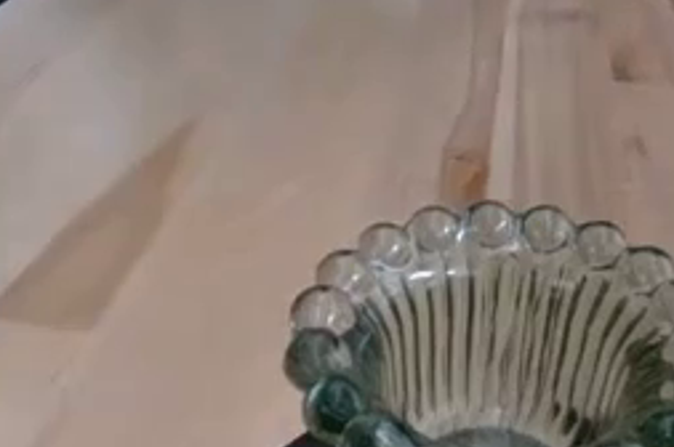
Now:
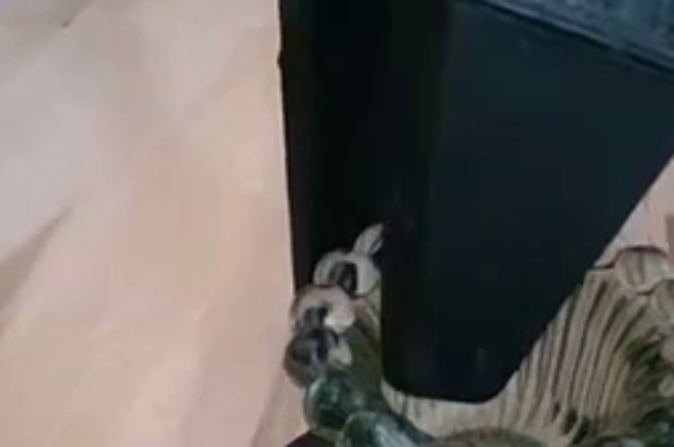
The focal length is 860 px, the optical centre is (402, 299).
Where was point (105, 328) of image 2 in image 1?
[262, 210]
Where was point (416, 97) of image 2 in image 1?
moved
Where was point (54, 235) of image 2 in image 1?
[186, 140]
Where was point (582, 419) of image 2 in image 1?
on the gripper
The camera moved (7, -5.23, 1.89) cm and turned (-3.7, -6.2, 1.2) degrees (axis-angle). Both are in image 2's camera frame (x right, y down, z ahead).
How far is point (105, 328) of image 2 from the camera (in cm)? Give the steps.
Same point in image 1: (262, 210)
Lens distortion: small
Without the rotation = (262, 210) rotated by (3.7, 6.2, -1.2) degrees = (353, 157)
Shift in x = 353 - 105 = 248 px
Pixels from centre = 353 - 402 = -49 px
Depth = (focal length * move right - pixels from centre * move ahead) / shift = (860 * 7 - (-49) * 1.89) / 248 = (6020 - (-92.61)) / 248 = 6112.61 / 248 = 24.6 cm
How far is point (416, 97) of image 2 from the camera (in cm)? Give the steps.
Same point in image 1: it moved, so can't triangulate
Depth by eye ~ 7.2 cm
